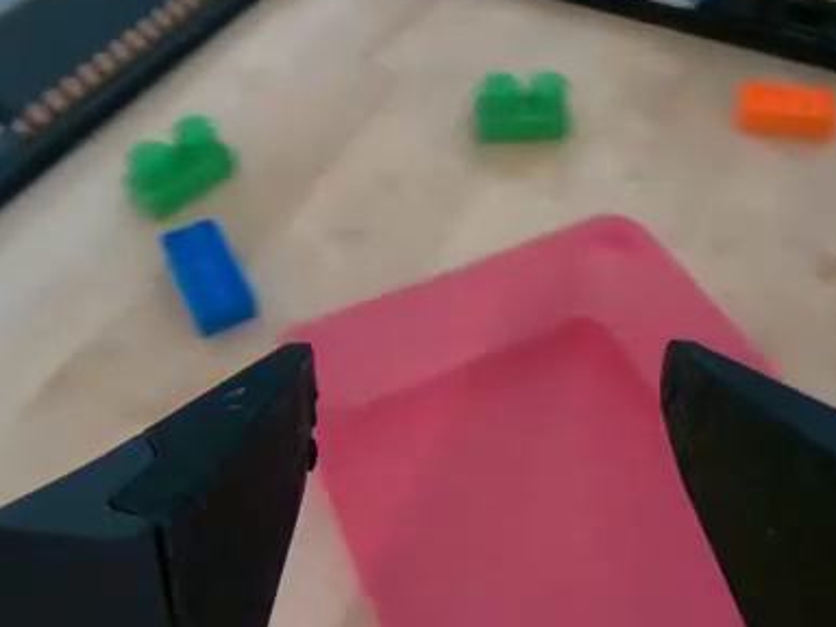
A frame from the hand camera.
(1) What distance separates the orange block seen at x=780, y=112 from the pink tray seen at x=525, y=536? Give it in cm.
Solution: Approximately 34.5 cm.
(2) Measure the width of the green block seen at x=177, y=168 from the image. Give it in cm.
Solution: Approximately 3.7 cm.
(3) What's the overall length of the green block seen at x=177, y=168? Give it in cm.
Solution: Approximately 6.1 cm.
